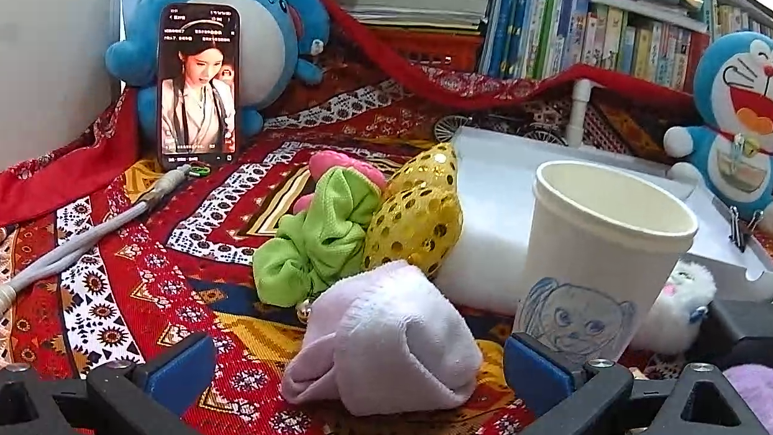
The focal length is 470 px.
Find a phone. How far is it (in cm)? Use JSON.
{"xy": [201, 35], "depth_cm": 40.8}
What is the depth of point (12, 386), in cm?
7.1
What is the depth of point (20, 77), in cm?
30.6
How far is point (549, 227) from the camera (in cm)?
17.5
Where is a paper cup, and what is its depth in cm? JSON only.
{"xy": [608, 237], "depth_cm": 15.4}
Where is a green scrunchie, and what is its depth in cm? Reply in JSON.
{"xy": [315, 248], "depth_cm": 22.1}
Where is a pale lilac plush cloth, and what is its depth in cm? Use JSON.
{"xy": [388, 343], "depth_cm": 15.6}
